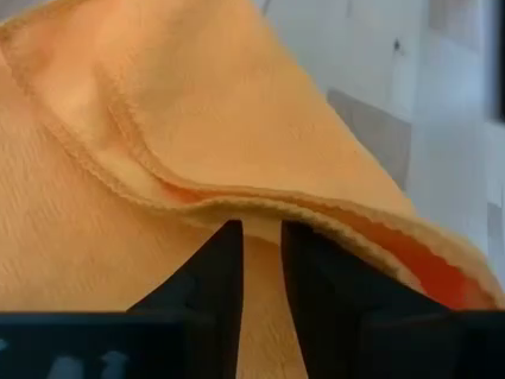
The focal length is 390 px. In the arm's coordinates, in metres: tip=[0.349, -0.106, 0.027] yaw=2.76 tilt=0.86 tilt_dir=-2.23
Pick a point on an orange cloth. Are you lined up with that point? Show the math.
Orange cloth: pixel (63, 136)
Spot straight below the gripper: (229, 259)
Error right in the picture ≈ -0.061 m
Error up in the picture ≈ 0.037 m
Picture right, in the arm's axes = (cos(yaw), sin(yaw)) = (cos(2.76), sin(2.76)) = (-0.928, 0.372)
Picture up, in the arm's axes = (-sin(yaw), cos(yaw)) = (-0.372, -0.928)
Move = error right × picture right + error up × picture up = -0.061 × (-0.928, 0.372) + 0.037 × (-0.372, -0.928) = (0.043, -0.057) m
Goal = tip + move = (0.349, -0.106) + (0.043, -0.057) = (0.392, -0.163) m
Distance to move = √(0.043² + (-0.057)²) = 0.071 m
Lined up (within 0.02 m)? 0.071 ≥ 0.02, so no
